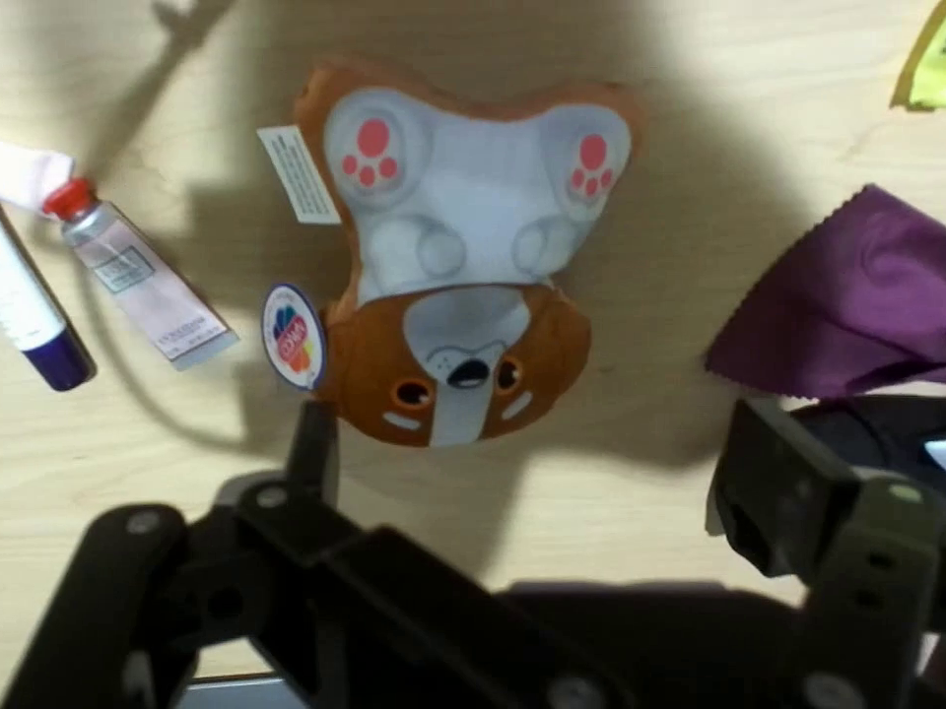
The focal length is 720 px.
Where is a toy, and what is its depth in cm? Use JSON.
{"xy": [455, 208], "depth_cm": 19.0}
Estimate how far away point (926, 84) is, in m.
0.24
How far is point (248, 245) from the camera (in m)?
0.27
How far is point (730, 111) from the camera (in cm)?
25.0
